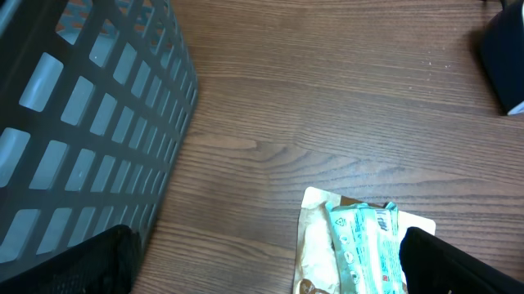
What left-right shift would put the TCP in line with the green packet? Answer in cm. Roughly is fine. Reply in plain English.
The arm's lateral step to align the jaws with the green packet is 11 centimetres to the right.
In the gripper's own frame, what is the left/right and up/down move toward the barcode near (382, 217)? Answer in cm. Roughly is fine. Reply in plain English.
Aligning the claw with the barcode near (382, 217) in the gripper frame takes 13 centimetres to the right and 12 centimetres down.
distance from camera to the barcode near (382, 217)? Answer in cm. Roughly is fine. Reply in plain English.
The barcode near (382, 217) lies at roughly 29 centimetres from the camera.
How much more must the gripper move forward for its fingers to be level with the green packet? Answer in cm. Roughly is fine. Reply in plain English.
Depth-wise, along the approach, the green packet lies in front of the fingers by 15 centimetres.
